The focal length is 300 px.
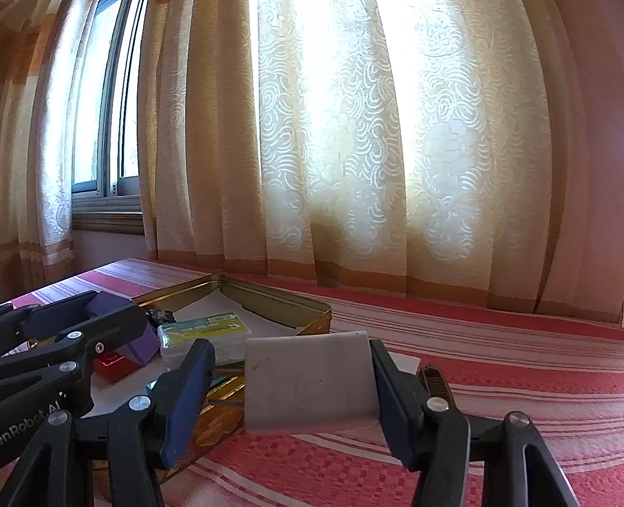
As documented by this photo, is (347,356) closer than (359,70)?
Yes

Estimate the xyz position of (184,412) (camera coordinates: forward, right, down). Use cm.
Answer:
(7.4, -3.7, 4.7)

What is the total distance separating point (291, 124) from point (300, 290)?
28.2 centimetres

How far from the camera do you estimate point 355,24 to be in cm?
38.2

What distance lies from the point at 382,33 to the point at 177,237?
568mm

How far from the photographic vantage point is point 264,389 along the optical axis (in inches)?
3.66

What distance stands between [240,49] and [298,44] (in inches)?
4.16

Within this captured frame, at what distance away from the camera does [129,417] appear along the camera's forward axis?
0.197ft

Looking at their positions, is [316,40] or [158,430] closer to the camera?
[158,430]

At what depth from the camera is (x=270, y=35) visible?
16.36 inches

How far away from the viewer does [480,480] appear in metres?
0.14

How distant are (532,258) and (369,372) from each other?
18.65 inches

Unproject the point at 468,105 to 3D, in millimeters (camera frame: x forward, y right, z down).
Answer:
(371, 243, -227)

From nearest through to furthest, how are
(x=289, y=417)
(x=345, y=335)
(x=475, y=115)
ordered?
(x=289, y=417) < (x=345, y=335) < (x=475, y=115)

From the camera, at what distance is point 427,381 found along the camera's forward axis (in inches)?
9.83

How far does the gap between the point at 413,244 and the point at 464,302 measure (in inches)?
5.39

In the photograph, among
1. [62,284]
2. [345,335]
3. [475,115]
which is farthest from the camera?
[62,284]

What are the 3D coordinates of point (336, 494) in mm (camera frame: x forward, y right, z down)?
(146, 20, 155)

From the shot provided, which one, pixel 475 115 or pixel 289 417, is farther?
pixel 475 115

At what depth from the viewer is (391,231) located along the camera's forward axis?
0.47 meters

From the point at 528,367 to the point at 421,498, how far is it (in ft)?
1.17

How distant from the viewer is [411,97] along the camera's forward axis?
0.42 metres

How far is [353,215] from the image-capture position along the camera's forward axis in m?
0.49
